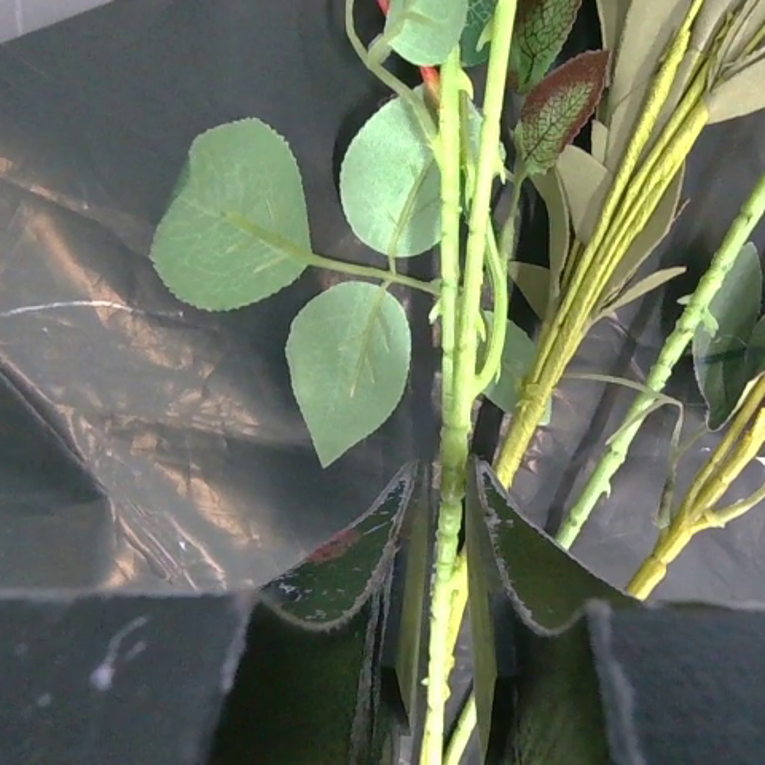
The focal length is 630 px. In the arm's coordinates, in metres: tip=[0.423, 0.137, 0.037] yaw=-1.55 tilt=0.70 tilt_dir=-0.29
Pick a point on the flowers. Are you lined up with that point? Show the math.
Flowers: at (590, 303)
Going straight down, the gripper lands at: (446, 472)
Error right in the picture ≈ 0.033 m
Error up in the picture ≈ 0.040 m
Picture right, in the arm's axes = (cos(yaw), sin(yaw)) = (cos(-1.55), sin(-1.55)) = (0.021, -1.000)
Picture up, in the arm's axes = (-sin(yaw), cos(yaw)) = (1.000, 0.021)
Move = error right * picture right + error up * picture up = 0.033 * (0.021, -1.000) + 0.040 * (1.000, 0.021) = (0.041, -0.032) m
Target = tip + move = (0.423, 0.137) + (0.041, -0.032) = (0.464, 0.105) m
Length of the move = sqrt(0.041^2 + (-0.032)^2) = 0.052 m
Lined up (within 0.02 m)? 0.052 >= 0.02, so no
